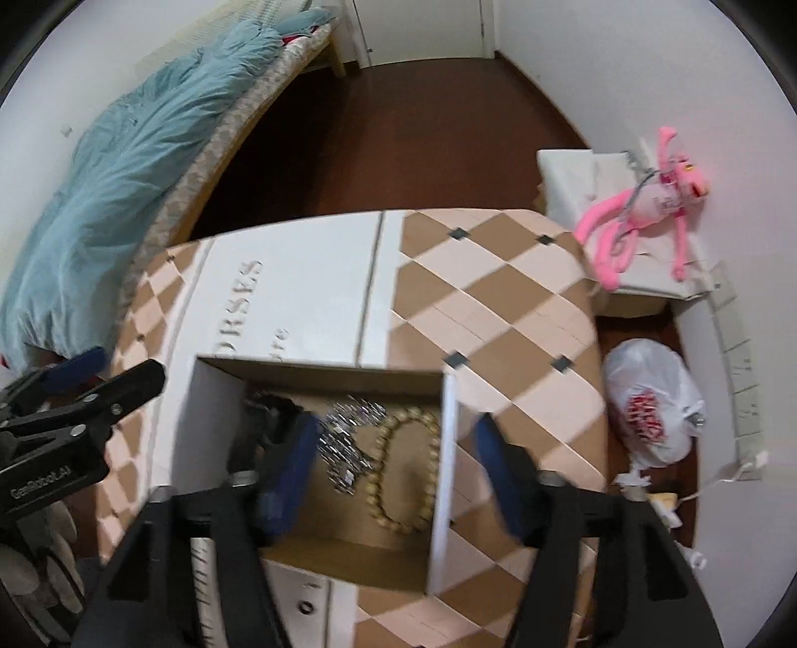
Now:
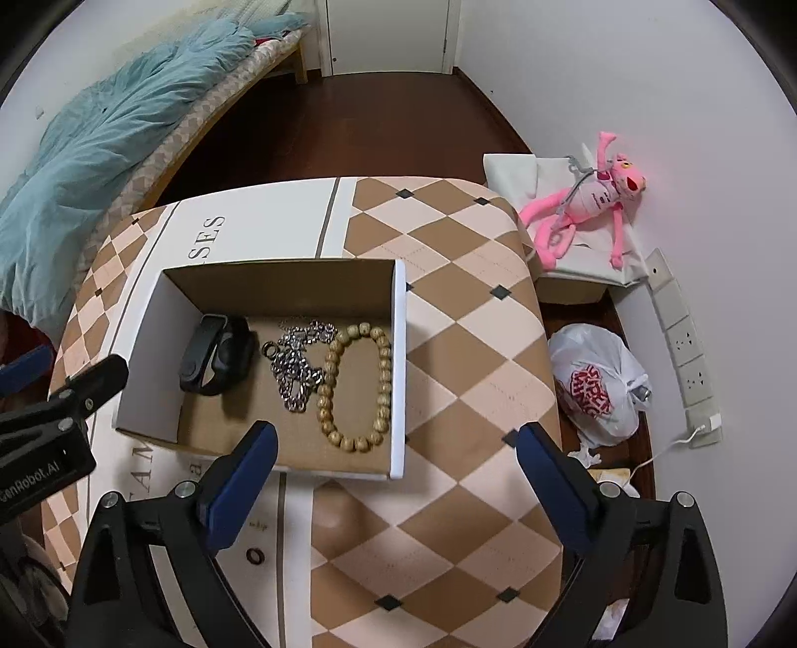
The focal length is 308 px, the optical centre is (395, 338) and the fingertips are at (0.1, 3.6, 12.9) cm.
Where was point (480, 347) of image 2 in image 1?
[534, 429]
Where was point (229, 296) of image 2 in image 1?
[272, 378]
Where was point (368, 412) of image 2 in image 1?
[415, 498]
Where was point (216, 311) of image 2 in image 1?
[260, 387]
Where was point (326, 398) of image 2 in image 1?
[375, 485]
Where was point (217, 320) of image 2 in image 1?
[262, 412]
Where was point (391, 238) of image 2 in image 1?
[445, 295]
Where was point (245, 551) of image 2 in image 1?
[297, 602]
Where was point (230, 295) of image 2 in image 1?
[273, 377]
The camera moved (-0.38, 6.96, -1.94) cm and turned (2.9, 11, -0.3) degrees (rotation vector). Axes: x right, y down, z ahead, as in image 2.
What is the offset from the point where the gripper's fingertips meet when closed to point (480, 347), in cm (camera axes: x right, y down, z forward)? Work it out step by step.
Match in image 1: (534, 429)
Lens distortion: too large to triangulate
Estimated depth ≈ 22.7 cm
Right of the camera = (x - centre x) * depth / focal length = (480 - 395) * 22.7 / 308 = 6.3 cm
Down from the camera = (y - centre y) * depth / focal length = (347 - 338) * 22.7 / 308 = 0.7 cm
From the fingertips = (right, down, depth) - fingertips = (6.3, 0.7, 22.7) - (0.1, 3.6, 12.9) = (6.2, -2.9, 9.8) cm
Would closing now pinch that exact spot? no
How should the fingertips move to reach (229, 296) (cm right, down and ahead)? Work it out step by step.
Match in image 1: (272, 378)
Lens distortion: too large to triangulate
Estimated depth ≈ 20.5 cm
Right of the camera ≈ -12.5 cm
Down from the camera ≈ -3.1 cm
From the fingertips = (right, down, depth) - fingertips = (-12.5, -3.1, 20.5) - (0.1, 3.6, 12.9) = (-12.6, -6.7, 7.6) cm
Would closing now pinch that exact spot? no
